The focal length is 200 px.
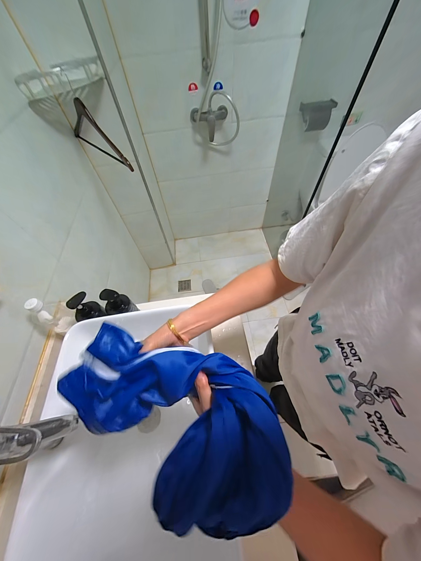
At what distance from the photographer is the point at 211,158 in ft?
4.408

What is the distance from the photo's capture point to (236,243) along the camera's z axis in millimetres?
1802

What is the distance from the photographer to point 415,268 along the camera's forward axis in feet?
0.523

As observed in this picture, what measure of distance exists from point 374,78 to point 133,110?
49.63 inches

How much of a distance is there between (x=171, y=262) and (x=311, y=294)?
150.3 centimetres

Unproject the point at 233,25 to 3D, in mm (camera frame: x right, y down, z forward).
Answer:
(99, -1099, 847)

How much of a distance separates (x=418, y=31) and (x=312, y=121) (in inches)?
19.14

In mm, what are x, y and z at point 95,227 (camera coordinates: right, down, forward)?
(-626, -289, 1066)

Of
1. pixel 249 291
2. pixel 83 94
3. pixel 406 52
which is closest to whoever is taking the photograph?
pixel 249 291

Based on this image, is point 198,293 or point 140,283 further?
point 198,293

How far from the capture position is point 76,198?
0.948 metres

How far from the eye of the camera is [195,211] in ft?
5.445

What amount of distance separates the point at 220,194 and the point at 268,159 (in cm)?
44.2

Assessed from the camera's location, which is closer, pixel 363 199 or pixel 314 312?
pixel 363 199

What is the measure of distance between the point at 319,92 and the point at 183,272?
4.778 feet

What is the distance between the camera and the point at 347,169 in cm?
126.8

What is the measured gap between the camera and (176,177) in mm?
1403

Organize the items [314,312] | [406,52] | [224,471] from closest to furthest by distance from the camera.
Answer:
[224,471] < [314,312] < [406,52]

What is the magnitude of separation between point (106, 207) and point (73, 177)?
221 mm

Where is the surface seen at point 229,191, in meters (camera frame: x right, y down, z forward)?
(0.147, -0.697, 1.540)

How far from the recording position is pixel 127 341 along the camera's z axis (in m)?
0.317

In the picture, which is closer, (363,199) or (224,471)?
(363,199)

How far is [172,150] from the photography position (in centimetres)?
125.3
